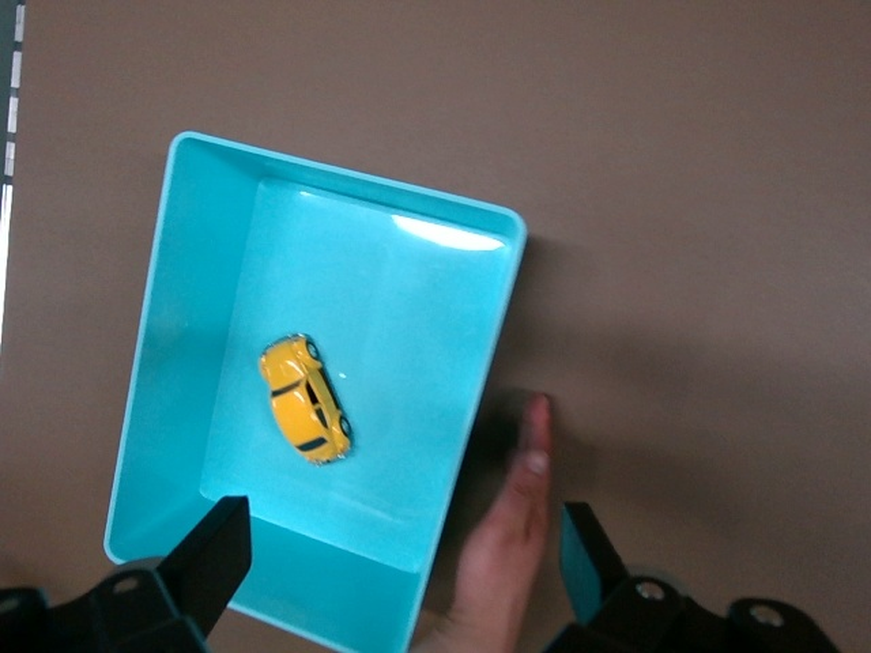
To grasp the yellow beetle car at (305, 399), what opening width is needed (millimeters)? 49 mm
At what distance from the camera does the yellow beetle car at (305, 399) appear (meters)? 0.419 m
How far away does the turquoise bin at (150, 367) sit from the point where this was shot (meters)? 0.385 m
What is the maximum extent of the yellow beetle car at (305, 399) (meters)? 0.108 m
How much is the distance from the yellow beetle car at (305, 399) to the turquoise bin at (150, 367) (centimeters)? 11.5 cm
